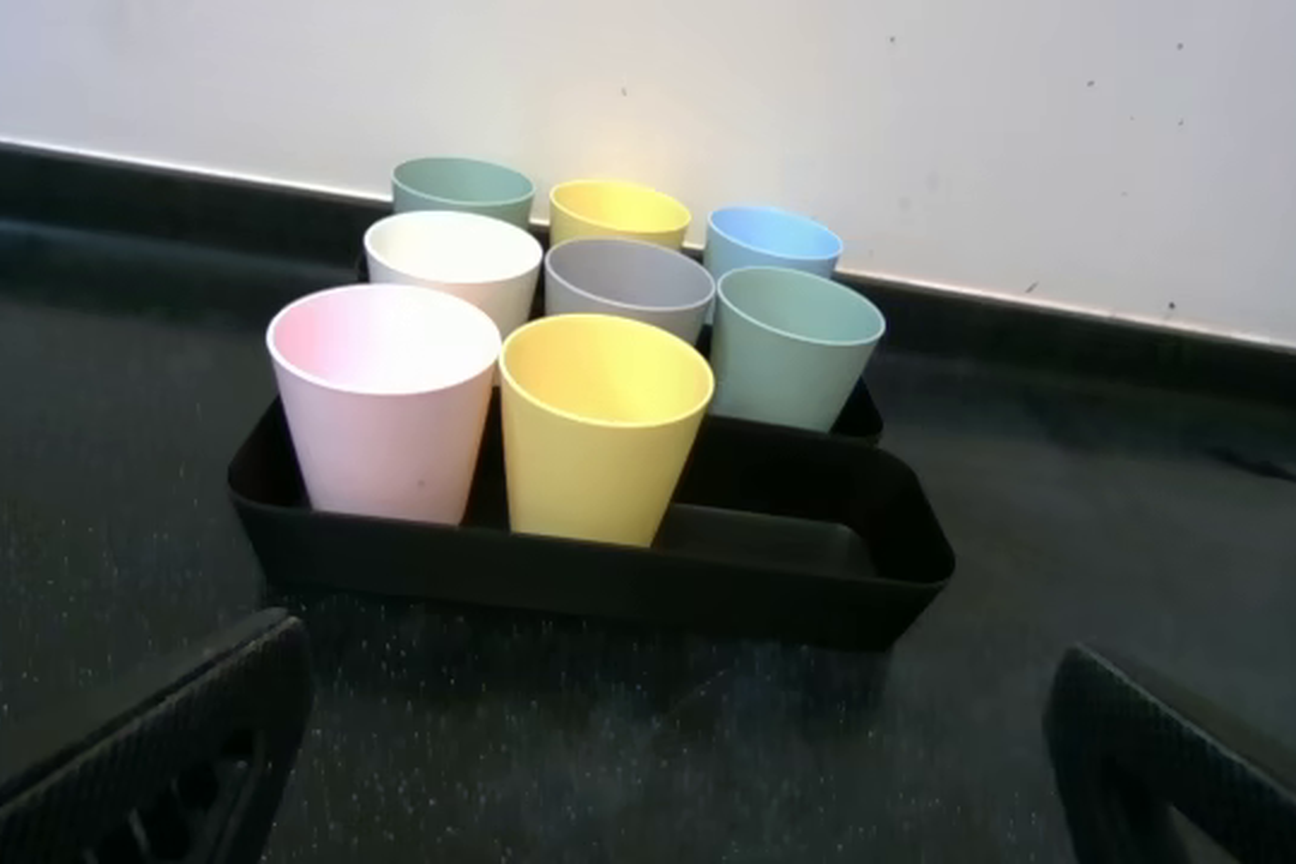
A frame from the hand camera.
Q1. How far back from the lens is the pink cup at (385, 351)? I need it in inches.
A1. approximately 11.5 in

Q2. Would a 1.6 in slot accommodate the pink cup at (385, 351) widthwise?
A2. no

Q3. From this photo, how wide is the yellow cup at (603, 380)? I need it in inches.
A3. approximately 2.5 in

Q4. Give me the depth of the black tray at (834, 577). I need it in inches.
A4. approximately 10.7 in

